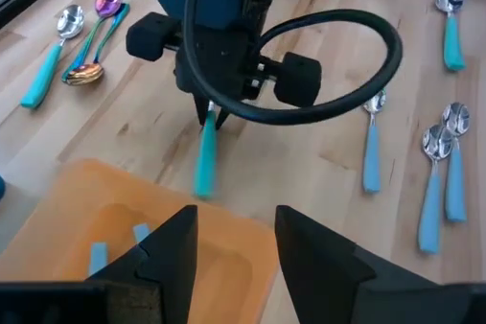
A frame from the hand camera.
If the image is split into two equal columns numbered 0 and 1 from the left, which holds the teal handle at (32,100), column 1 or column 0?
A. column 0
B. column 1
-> A.
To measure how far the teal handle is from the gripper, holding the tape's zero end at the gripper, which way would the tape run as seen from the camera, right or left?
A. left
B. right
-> A.
